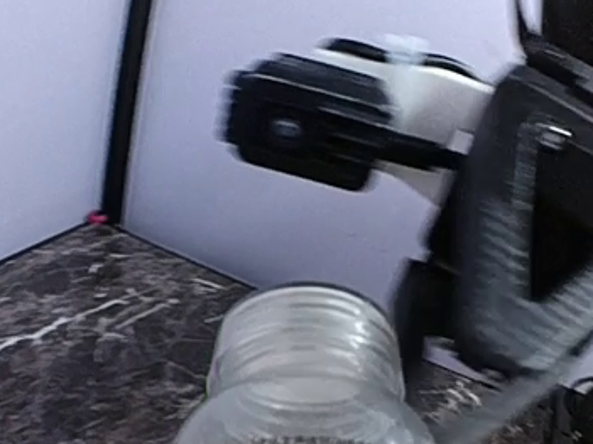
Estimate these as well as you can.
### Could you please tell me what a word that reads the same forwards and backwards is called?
A word that reads the same in both directions is called a palindrome.

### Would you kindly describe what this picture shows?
A clear container with a ridged, open neck stands in front of blurred black and white robotic equipment, with a dark marbled surface and pale walls behind.

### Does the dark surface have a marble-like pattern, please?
Yes, the dark surface has a marble-like pattern with pale streaks.

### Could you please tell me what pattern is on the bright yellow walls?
The walls are plain and whitish, not yellow.

### The spot at x=63, y=311 vs the spot at x=592, y=431: is the first one farther from the camera?
yes

### Depth estimate for the uncapped bottle located at x=296, y=421, please. Answer in a sentence.
Looking through the camera, the uncapped bottle located at x=296, y=421 is about 8.2 cm away.

